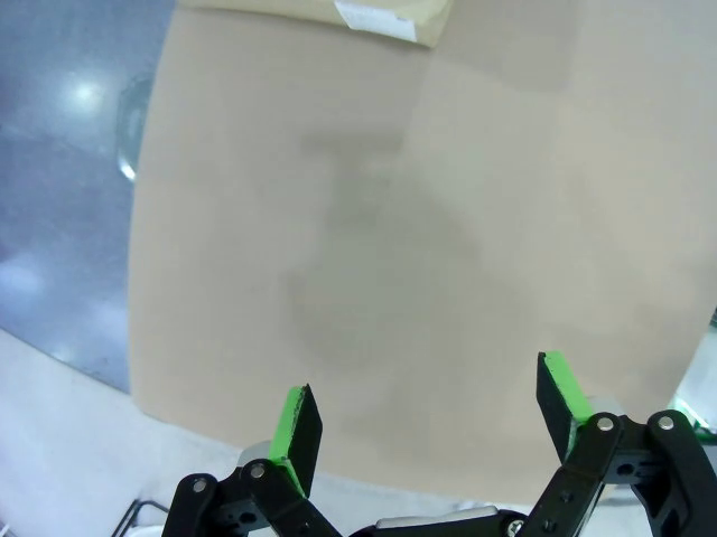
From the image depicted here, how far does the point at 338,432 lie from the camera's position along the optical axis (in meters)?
0.390

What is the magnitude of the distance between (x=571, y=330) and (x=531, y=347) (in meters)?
0.042

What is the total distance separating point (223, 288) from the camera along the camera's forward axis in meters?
0.351

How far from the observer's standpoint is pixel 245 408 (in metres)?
0.390

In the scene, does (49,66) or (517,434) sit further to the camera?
(49,66)

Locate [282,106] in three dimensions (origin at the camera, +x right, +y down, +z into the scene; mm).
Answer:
(-61, -134, 301)

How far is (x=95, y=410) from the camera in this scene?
5.205 feet

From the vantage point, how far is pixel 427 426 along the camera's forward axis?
0.380 meters

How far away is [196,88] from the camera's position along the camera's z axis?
0.982 feet

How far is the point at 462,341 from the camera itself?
35.0 cm

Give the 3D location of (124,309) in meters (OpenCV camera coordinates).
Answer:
(-0.915, 0.134, 1.402)

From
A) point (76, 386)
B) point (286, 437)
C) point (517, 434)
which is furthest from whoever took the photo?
point (76, 386)

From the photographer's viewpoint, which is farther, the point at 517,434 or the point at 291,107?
the point at 517,434

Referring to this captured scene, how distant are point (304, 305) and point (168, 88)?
22.8 cm

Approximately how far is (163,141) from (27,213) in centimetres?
162.5

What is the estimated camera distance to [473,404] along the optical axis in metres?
0.370

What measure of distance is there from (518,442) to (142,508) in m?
2.221

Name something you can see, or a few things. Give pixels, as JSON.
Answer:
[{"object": "box", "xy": [270, 10]}]
